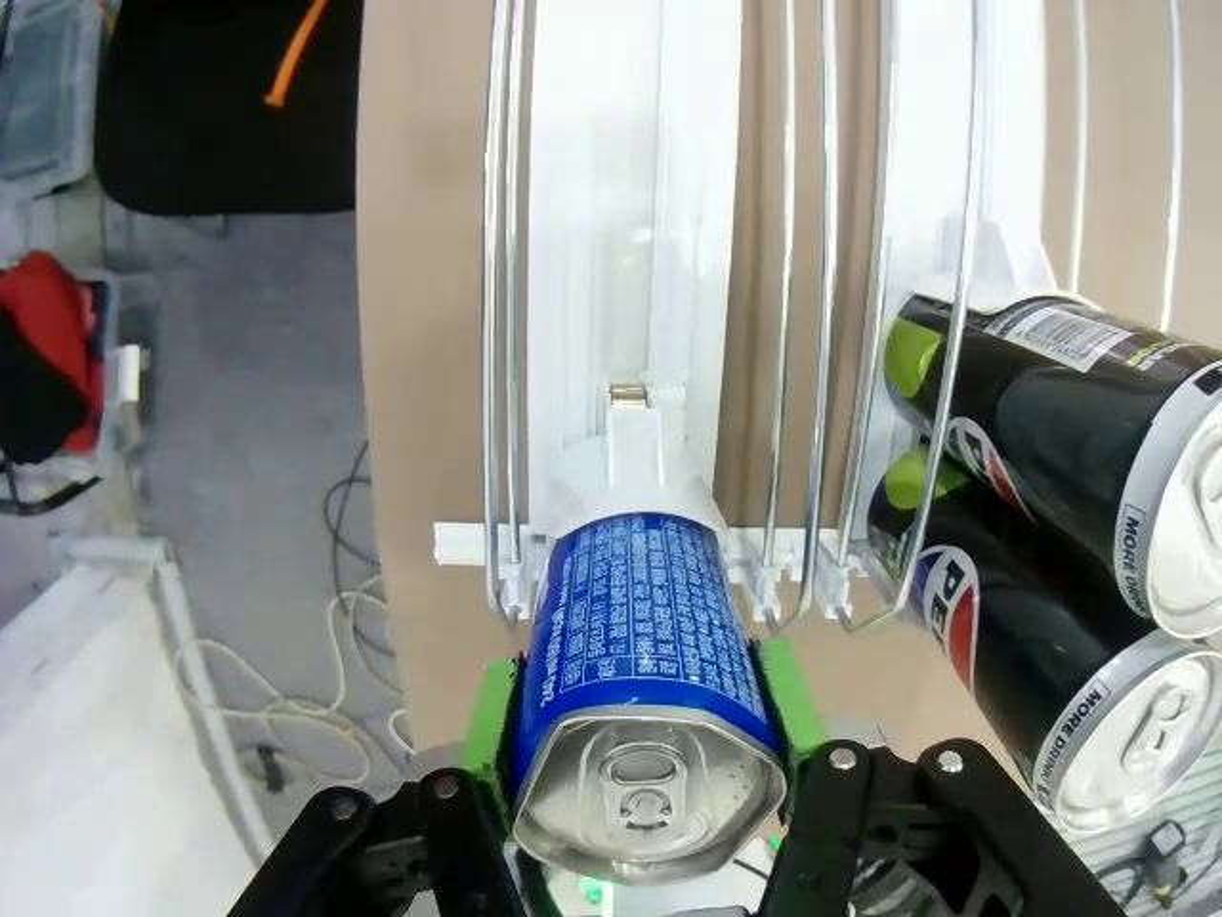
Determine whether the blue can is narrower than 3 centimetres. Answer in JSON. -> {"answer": false}
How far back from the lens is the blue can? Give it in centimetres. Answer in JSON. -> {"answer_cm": 12.5}
